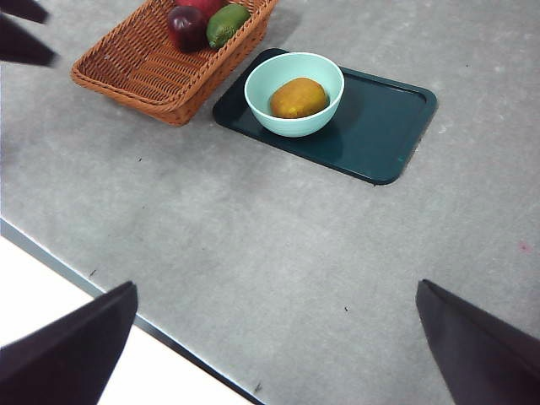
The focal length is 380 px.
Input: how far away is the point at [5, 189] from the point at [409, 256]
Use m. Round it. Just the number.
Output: 0.51
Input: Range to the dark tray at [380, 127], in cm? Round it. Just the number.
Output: 48
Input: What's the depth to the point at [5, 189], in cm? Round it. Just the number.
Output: 50
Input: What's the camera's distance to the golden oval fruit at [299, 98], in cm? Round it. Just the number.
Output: 46
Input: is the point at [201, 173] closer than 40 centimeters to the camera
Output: no
